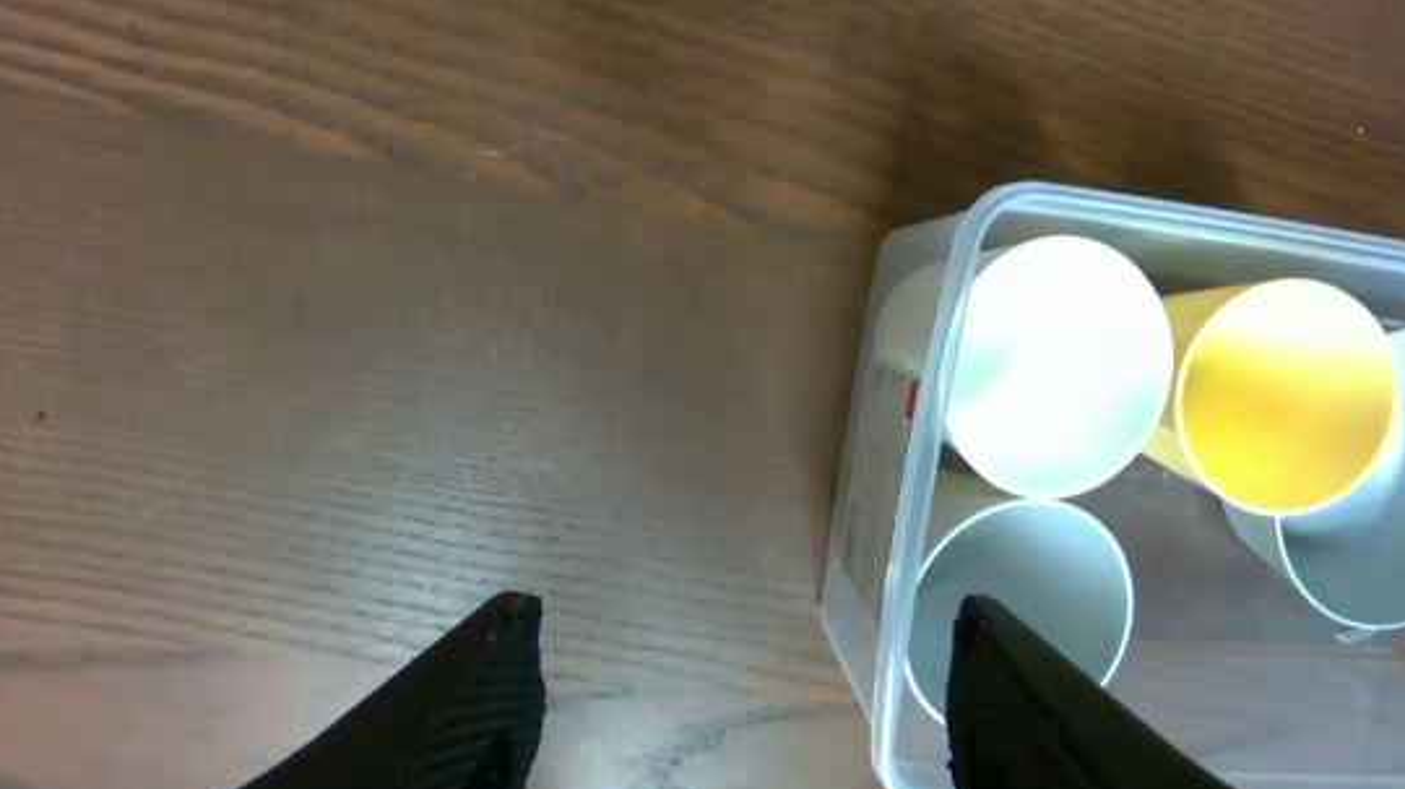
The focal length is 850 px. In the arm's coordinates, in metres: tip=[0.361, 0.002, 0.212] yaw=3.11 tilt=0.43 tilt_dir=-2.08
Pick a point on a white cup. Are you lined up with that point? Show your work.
White cup: pixel (1382, 558)
Going straight down, the gripper lands at: (606, 381)
Error right in the picture ~ 0.321 m
Error up in the picture ~ -0.076 m
Picture right, in the arm's axes = (cos(yaw), sin(yaw)) = (cos(3.11), sin(3.11)) = (-1.000, 0.032)
Picture up, in the arm's axes = (-sin(yaw), cos(yaw)) = (-0.032, -1.000)
Move = error right * picture right + error up * picture up = 0.321 * (-1.000, 0.032) + (-0.076) * (-0.032, -1.000) = (-0.319, 0.086) m
New position = tip + move = (0.361, 0.002) + (-0.319, 0.086) = (0.042, 0.088) m
Distance to move = sqrt((-0.319)**2 + 0.086**2) = 0.330 m
Lined up (within 0.02 m)? 0.330 >= 0.02, so no
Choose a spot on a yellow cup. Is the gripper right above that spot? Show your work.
Yellow cup: pixel (1278, 428)
Going straight down, the gripper lands at: (606, 381)
Error right in the picture ~ 0.222 m
Error up in the picture ~ -0.010 m
Picture right, in the arm's axes = (cos(yaw), sin(yaw)) = (cos(3.11), sin(3.11)) = (-1.000, 0.032)
Picture up, in the arm's axes = (-sin(yaw), cos(yaw)) = (-0.032, -1.000)
Move = error right * picture right + error up * picture up = 0.222 * (-1.000, 0.032) + (-0.010) * (-0.032, -1.000) = (-0.222, 0.017) m
New position = tip + move = (0.361, 0.002) + (-0.222, 0.017) = (0.139, 0.019) m
Distance to move = sqrt((-0.222)**2 + 0.017**2) = 0.223 m
Lined up (within 0.02 m)? 0.223 >= 0.02, so no
